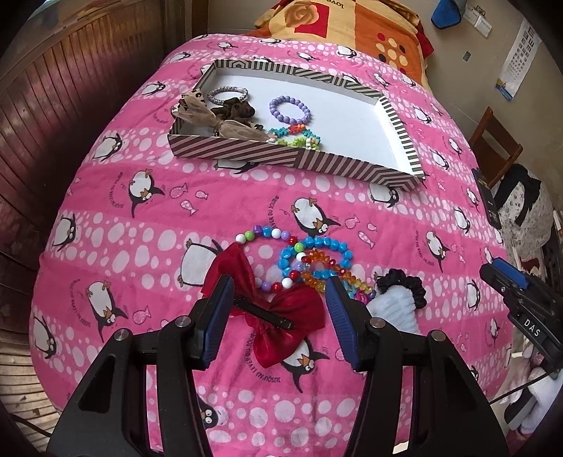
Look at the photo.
### The tan bow at [208, 118] is how far from the camera? A rough figure will do.
8 inches

### The striped tray at [398, 120] is how far from the camera? A rough figure will do.
12 inches

### The pink penguin quilt at [148, 246] is how far from the camera? A rough figure will do.
7 inches

### The dark scrunchie at [236, 111] is how far from the camera? A rough figure will do.
10 inches

